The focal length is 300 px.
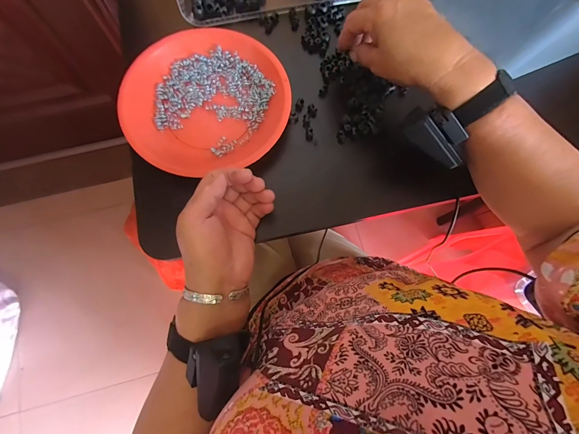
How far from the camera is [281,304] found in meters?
0.376

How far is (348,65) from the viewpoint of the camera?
1.260 ft

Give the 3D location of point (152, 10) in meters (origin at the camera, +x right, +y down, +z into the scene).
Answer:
(-0.250, -0.376, 0.543)

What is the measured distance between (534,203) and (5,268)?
58.06 inches

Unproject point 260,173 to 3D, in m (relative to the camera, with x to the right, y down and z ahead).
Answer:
(-0.035, -0.052, 0.360)

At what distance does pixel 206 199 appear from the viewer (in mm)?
267

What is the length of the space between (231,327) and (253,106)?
25.5 cm

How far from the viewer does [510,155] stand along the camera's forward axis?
0.913ft

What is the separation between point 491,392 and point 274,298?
26.0 centimetres

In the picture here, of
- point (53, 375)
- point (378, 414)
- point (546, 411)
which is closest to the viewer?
point (546, 411)

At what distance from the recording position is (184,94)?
367mm

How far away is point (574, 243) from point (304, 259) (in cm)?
36.8

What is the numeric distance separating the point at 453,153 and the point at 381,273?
5.62 inches

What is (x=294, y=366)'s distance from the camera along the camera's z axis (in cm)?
21.9

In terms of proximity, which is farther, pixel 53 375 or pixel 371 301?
pixel 53 375

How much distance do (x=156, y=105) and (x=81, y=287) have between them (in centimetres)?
126.4

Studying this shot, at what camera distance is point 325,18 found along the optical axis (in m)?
0.406

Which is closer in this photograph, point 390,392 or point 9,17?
point 390,392

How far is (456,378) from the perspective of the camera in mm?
169

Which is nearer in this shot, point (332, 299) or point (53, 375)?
point (332, 299)

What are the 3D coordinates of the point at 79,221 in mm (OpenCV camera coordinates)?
(-918, 20, 1298)

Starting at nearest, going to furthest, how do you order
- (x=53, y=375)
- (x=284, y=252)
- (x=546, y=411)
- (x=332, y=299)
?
(x=546, y=411) < (x=332, y=299) < (x=284, y=252) < (x=53, y=375)

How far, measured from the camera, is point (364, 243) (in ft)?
3.585
